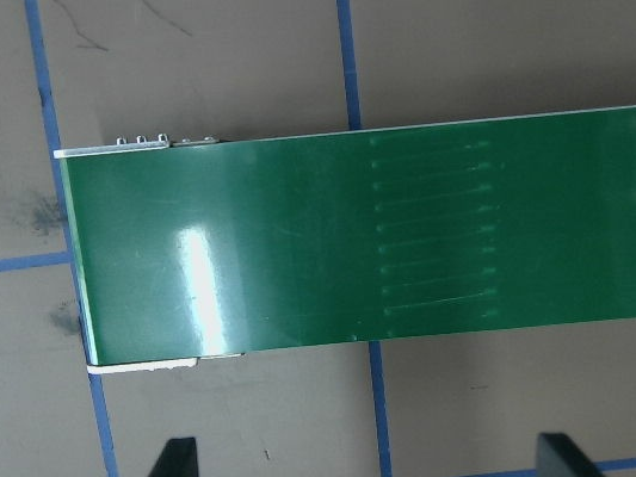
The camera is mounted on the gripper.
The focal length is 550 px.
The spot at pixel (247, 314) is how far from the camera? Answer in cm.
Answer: 39.3
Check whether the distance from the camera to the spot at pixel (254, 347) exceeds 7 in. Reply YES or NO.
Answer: YES
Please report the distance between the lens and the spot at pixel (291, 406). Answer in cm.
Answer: 47.7
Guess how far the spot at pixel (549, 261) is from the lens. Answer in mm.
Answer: 388
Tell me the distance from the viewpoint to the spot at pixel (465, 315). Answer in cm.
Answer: 39.1
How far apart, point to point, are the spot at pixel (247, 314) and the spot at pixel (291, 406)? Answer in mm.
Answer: 127
